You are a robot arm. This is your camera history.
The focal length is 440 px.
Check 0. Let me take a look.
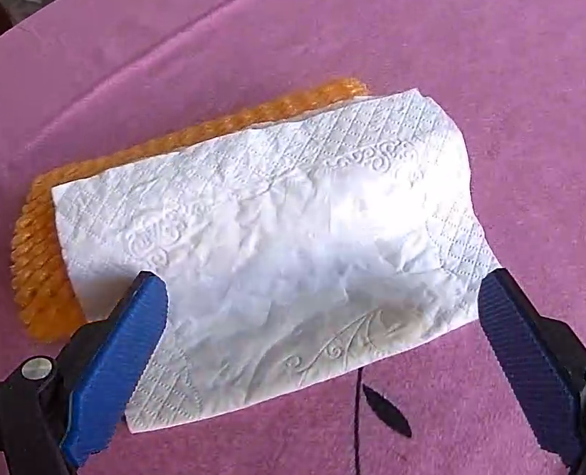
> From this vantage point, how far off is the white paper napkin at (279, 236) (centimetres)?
13 cm
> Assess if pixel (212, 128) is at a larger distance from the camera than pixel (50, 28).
Nope
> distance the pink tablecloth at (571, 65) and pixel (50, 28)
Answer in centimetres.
35 cm
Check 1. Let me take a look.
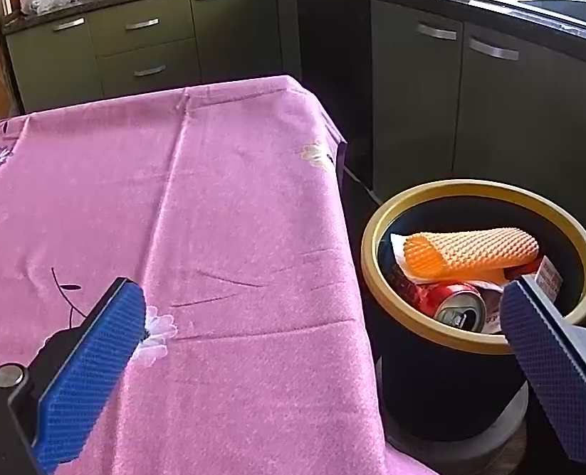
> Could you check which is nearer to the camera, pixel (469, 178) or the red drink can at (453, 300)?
The red drink can at (453, 300)
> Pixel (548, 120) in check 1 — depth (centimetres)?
66 cm
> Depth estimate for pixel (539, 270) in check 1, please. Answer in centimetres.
39 cm
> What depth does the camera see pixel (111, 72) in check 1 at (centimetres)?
177 cm
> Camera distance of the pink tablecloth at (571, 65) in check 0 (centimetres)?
18 cm
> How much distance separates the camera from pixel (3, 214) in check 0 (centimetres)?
18 cm
